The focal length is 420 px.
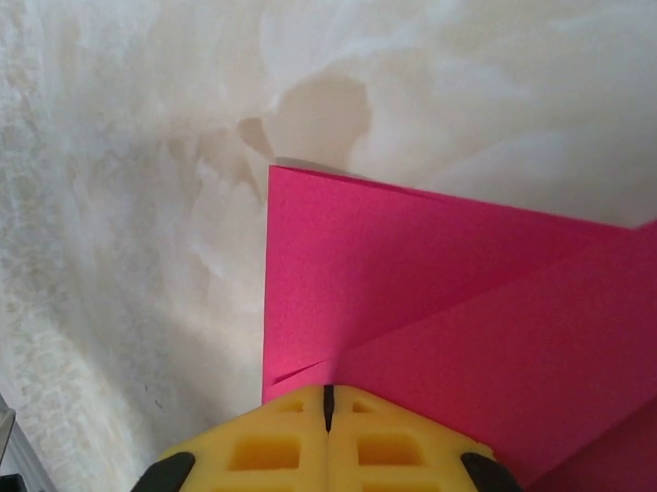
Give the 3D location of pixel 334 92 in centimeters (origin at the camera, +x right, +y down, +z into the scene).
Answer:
(0.1, -3.0, 8.2)

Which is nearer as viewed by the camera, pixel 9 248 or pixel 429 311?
pixel 429 311

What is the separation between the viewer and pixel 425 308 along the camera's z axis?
75 mm

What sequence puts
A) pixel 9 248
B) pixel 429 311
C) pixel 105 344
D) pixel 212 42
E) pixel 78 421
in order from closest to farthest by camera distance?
pixel 429 311
pixel 212 42
pixel 105 344
pixel 78 421
pixel 9 248

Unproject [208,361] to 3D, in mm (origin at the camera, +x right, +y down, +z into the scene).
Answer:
(-38, 37, 133)

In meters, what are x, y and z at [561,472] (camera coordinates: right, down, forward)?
(0.035, 0.034, 0.063)

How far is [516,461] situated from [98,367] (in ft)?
0.677

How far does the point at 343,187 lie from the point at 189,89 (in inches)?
2.41

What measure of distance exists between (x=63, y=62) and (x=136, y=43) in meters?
0.068

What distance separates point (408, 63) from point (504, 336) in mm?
47

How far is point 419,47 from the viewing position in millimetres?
69

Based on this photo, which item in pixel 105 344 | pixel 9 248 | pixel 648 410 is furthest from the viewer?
pixel 9 248

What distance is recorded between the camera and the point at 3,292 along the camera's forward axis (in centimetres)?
35.1

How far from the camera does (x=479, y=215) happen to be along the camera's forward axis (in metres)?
0.065

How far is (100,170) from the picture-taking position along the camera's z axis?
16.7cm

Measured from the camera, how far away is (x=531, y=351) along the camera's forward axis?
6.2 centimetres

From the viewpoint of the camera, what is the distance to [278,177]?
0.096 m

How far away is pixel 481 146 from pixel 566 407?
0.132ft

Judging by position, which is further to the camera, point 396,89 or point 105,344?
point 105,344

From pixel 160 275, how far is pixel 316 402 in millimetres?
89

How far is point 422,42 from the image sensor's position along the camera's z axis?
6.9 centimetres

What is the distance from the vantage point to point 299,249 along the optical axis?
0.095 meters

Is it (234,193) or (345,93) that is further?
(234,193)
